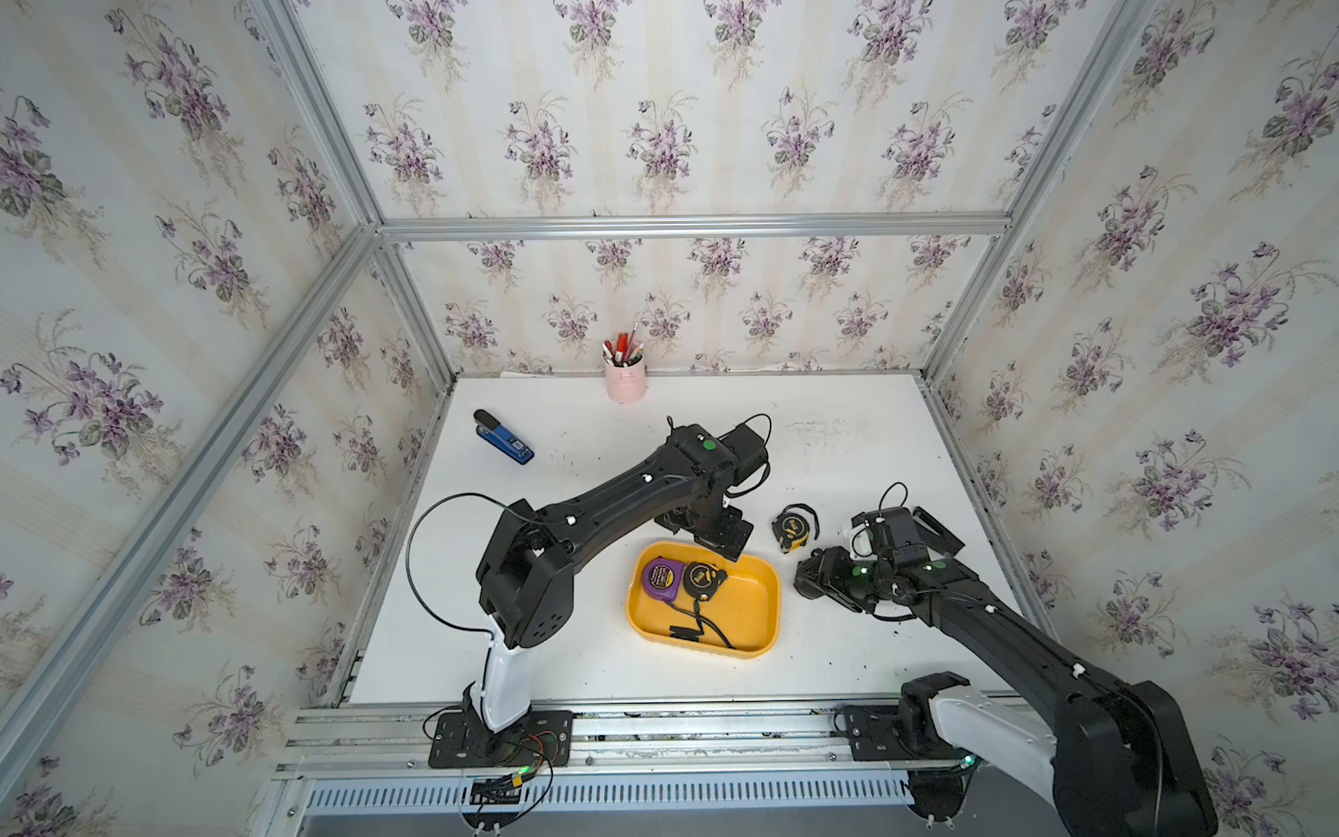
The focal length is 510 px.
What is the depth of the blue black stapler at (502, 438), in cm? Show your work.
True size ~ 16.0 cm
Edges: (473, 416), (532, 461)
Apparent size = sqrt((532 - 473)**2 + (461 - 416)**2) = 74 px
Distance from the camera = focal length * true size / apparent size = 510 * 16.0 / 74 = 110.3 cm
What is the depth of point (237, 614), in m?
0.673
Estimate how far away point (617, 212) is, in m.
0.974
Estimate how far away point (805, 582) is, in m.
0.831
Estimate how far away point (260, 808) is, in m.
0.700
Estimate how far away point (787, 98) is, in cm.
83.6
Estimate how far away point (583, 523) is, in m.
0.502
